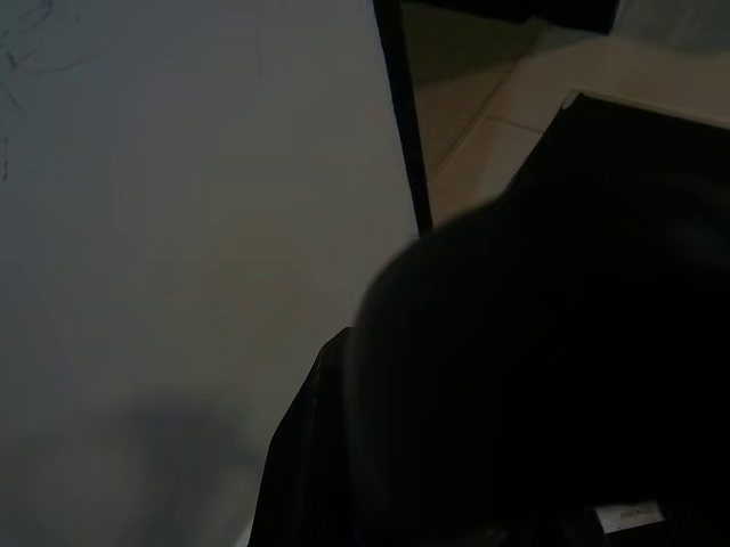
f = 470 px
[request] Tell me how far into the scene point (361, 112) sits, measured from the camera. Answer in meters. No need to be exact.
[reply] about 0.40 m
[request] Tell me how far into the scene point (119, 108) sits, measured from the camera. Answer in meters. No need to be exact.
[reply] about 0.23 m
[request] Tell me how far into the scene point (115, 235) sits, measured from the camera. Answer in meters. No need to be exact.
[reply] about 0.26 m
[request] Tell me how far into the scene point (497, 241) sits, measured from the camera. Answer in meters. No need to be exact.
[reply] about 0.10 m
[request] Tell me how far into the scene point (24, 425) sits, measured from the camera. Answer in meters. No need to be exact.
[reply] about 0.27 m
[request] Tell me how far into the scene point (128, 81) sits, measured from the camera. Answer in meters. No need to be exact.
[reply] about 0.23 m
